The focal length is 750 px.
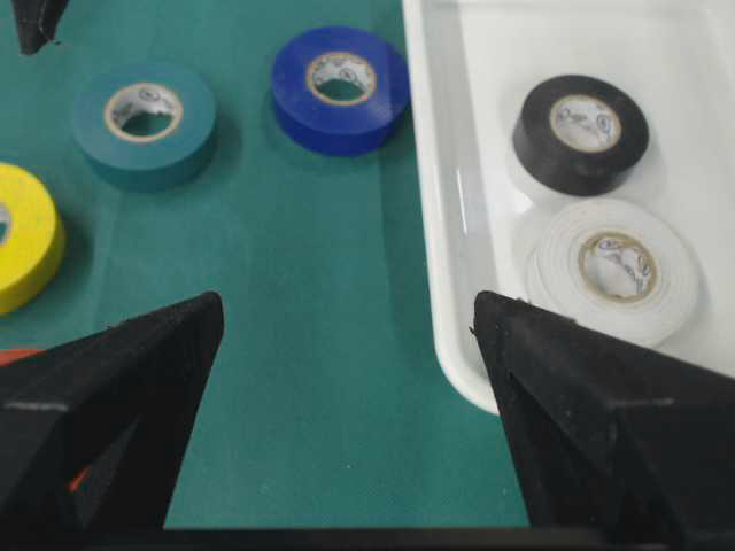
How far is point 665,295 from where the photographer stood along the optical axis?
13.20 inches

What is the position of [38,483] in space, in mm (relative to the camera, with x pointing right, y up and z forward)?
(-36, -22, 82)

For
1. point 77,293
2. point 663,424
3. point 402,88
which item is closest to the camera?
point 663,424

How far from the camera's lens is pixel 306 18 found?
0.424 m

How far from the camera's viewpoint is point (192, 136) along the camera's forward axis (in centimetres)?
35.8

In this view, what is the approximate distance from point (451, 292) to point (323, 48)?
16.4cm

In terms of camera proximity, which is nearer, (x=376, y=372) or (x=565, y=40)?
(x=376, y=372)

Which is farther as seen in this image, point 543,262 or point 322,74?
point 322,74

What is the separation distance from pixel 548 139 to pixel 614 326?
0.335 feet

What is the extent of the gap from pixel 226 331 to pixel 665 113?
26.6cm

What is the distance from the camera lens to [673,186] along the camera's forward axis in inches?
15.23

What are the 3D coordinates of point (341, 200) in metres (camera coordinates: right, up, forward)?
(-0.011, 0.043, 0.370)

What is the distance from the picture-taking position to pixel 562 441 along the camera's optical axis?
125mm

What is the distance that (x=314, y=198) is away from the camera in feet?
1.213

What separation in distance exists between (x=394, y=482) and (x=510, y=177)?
6.59 inches

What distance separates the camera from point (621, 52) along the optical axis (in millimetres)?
429

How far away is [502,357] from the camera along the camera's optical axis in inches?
5.33

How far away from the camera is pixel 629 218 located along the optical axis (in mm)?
353

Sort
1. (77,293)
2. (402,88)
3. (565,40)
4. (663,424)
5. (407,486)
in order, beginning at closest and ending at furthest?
(663,424) → (407,486) → (77,293) → (402,88) → (565,40)

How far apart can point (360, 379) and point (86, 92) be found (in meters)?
0.194

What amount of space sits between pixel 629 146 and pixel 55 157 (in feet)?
0.931

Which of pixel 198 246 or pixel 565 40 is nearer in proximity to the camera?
pixel 198 246

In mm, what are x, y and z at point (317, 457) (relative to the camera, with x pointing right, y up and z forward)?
(-19, -71, 310)
